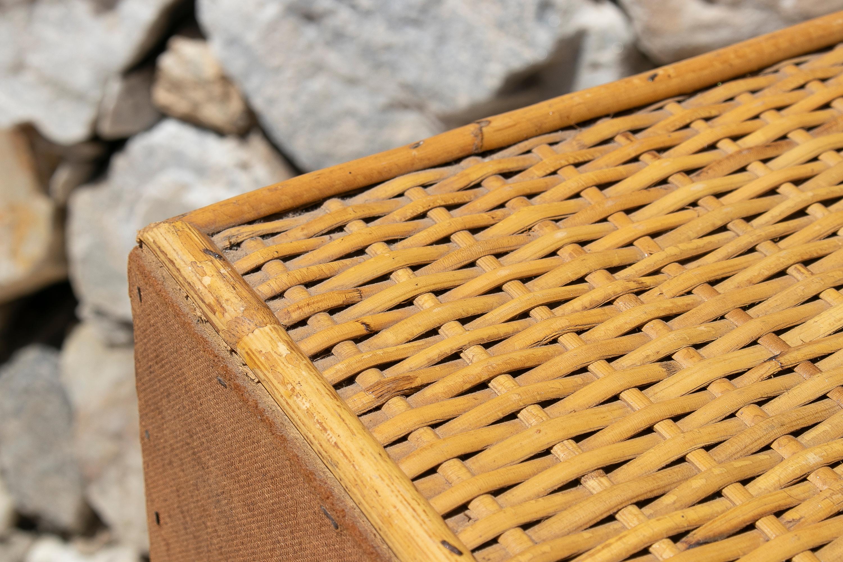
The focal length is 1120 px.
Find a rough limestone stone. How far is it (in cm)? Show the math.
Position in the image: (152, 198)
Edges: (71, 267), (256, 132)
Span in pixels = √((256 − 71)² + (267 − 132)²) = 229 px
Physical span ≈ 18.0 cm
Distance = focal length × physical span / span in pixels = 1120 × 18.0 / 229 = 88.0 cm
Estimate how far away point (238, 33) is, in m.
0.813
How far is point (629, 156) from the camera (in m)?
0.571
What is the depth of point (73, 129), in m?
0.886
